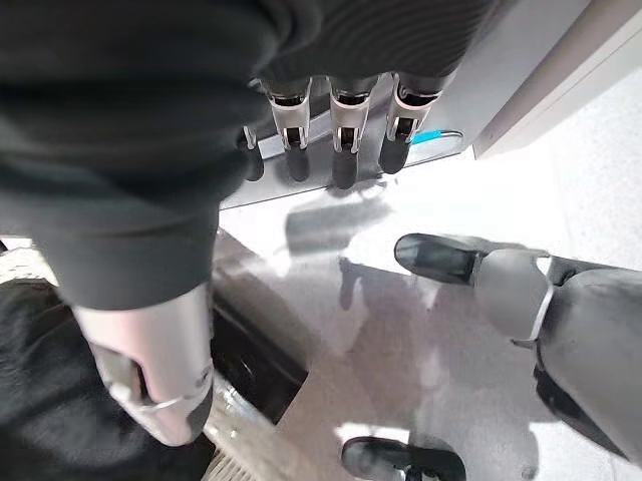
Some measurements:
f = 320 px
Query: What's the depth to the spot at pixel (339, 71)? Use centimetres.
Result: about 7.9 centimetres
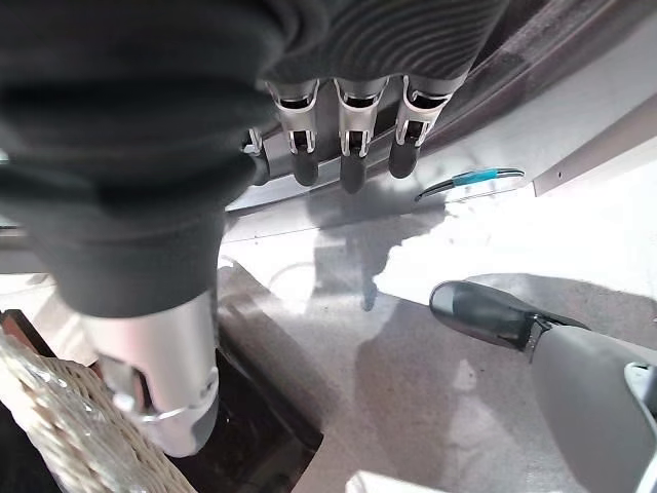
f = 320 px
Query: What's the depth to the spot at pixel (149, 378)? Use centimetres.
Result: about 7.6 centimetres
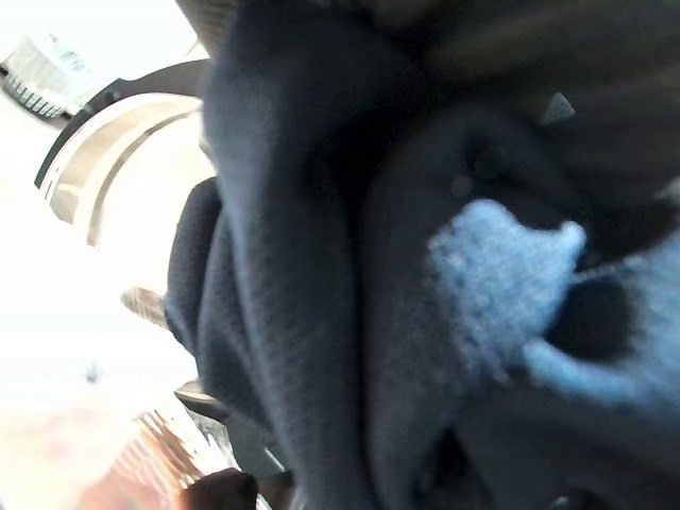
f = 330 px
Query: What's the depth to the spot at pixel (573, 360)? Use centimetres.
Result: about 4.9 centimetres
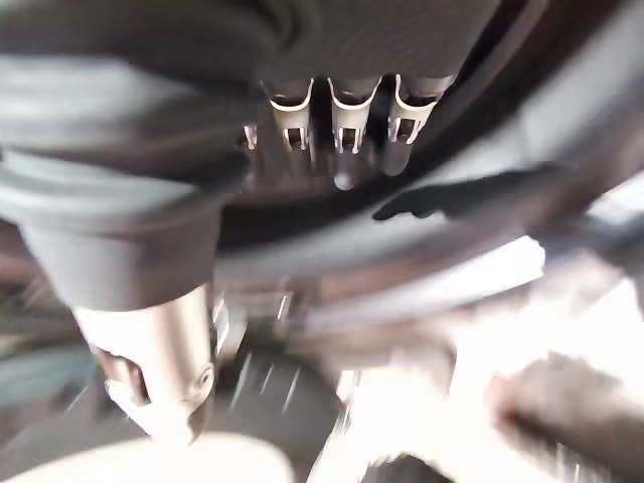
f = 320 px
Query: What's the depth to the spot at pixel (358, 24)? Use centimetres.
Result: about 5.7 centimetres
